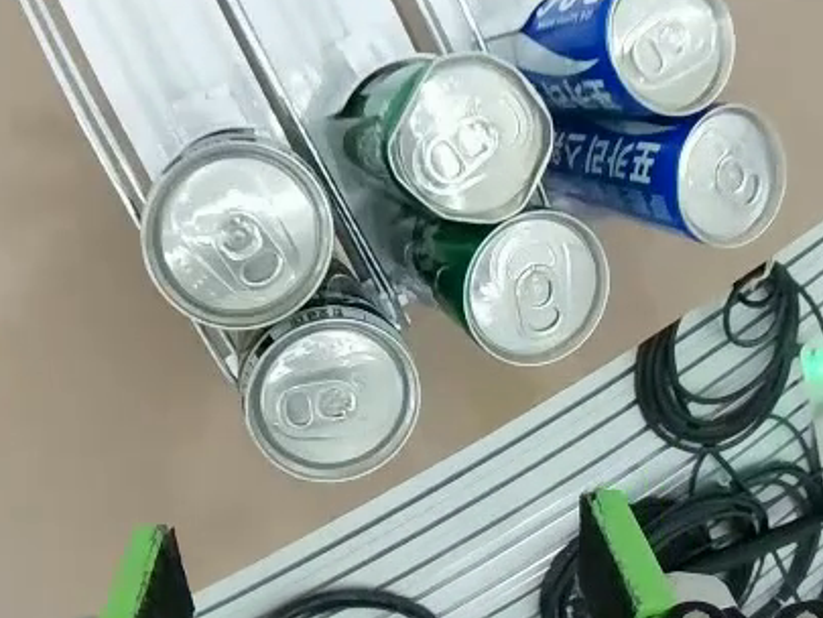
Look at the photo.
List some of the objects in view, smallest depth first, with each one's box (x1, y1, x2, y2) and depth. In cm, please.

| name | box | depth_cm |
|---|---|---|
| green soda can | [337, 53, 553, 224] | 21.2 |
| green soda can | [400, 209, 610, 366] | 23.1 |
| blue soda can | [547, 104, 786, 248] | 23.8 |

